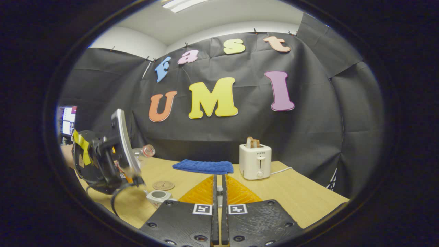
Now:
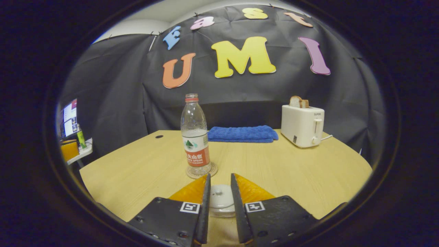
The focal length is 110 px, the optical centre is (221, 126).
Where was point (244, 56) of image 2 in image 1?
[213, 99]
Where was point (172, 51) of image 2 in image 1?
[160, 84]
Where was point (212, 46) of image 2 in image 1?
[189, 87]
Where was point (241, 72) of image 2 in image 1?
[209, 114]
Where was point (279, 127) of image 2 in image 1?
[238, 162]
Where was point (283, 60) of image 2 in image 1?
[245, 101]
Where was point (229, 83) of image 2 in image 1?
[199, 123]
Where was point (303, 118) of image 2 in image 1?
[247, 157]
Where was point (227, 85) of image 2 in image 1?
[197, 125]
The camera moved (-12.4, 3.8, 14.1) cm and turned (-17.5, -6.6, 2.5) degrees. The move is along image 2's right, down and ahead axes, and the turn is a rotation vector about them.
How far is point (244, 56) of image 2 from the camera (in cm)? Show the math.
Same point in image 1: (213, 99)
Lens distortion: too large to triangulate
Depth: about 50.8 cm
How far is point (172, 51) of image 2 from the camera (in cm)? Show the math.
Same point in image 1: (160, 84)
Lens distortion: too large to triangulate
Depth: about 68.9 cm
